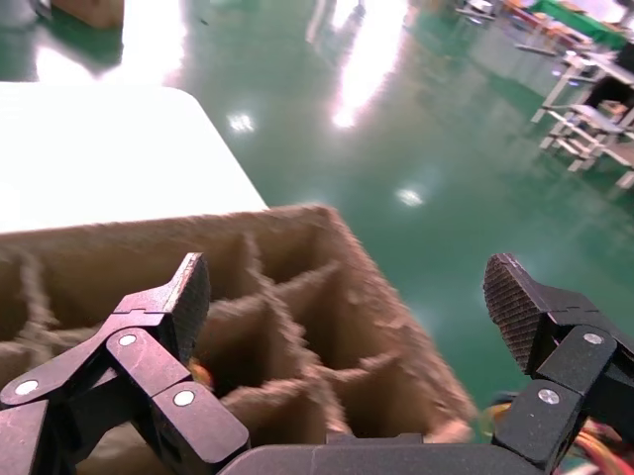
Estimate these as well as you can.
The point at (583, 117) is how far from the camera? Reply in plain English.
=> It's about 355 centimeters away.
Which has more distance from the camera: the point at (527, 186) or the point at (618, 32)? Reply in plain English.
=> The point at (618, 32) is deeper.
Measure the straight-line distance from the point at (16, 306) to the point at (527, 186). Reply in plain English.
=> Around 339 centimeters.
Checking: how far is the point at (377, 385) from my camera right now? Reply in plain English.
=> 40 centimeters, roughly.
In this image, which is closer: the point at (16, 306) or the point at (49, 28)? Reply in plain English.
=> The point at (16, 306), by the look of it.
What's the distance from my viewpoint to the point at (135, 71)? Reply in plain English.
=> The point at (135, 71) sits about 243 centimeters away.
